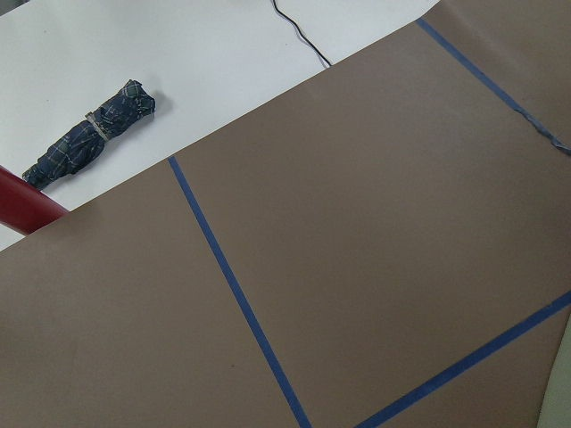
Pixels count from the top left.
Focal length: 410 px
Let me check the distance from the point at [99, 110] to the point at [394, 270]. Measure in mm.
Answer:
550 millimetres
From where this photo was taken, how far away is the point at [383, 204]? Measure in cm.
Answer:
48.4 centimetres
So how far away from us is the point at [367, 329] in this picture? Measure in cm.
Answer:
43.0 centimetres
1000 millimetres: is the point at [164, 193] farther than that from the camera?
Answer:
no
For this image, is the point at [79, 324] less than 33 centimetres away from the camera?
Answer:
no
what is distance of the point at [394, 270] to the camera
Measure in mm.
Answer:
450 millimetres
